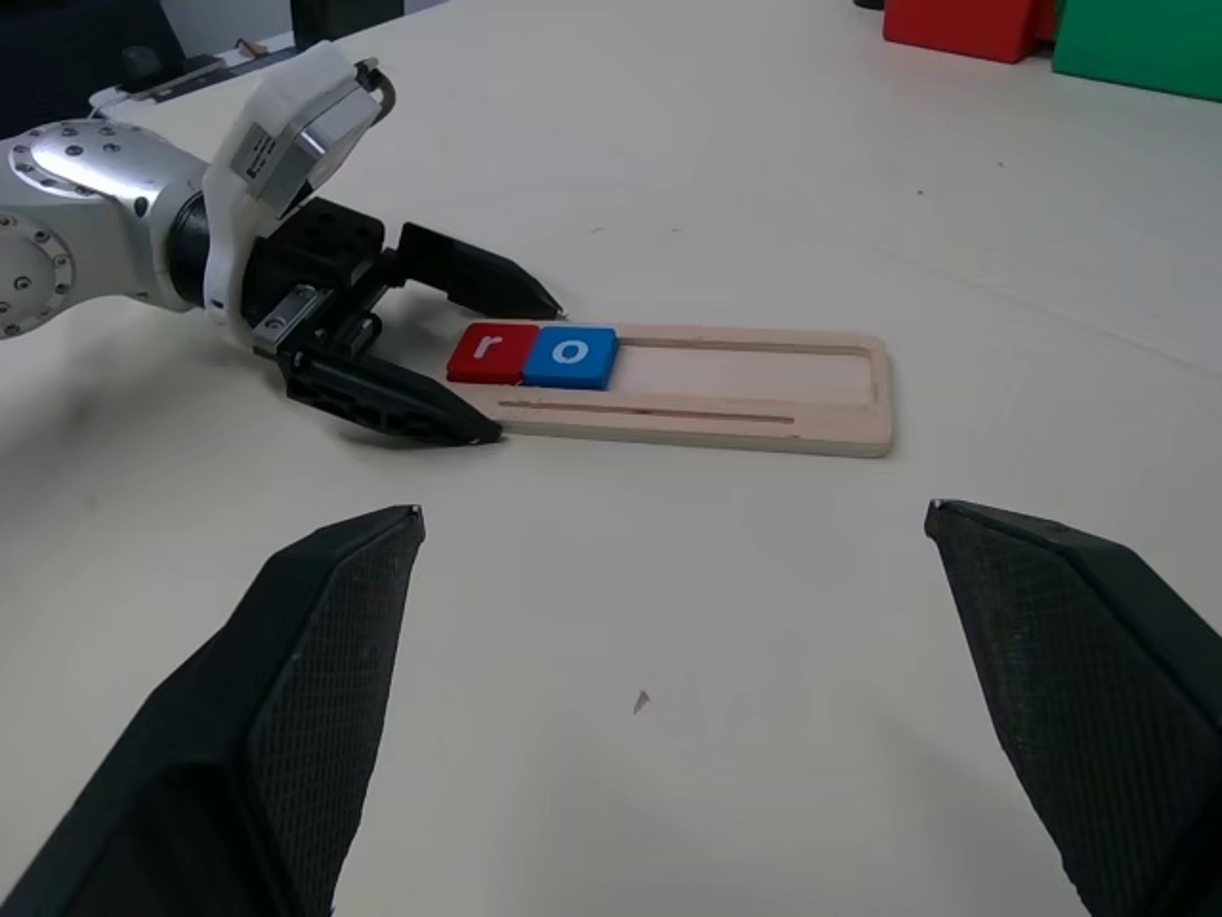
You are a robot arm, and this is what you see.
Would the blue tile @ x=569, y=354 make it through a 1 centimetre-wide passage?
No
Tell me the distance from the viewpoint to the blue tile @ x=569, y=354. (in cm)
Around 28.2 centimetres.
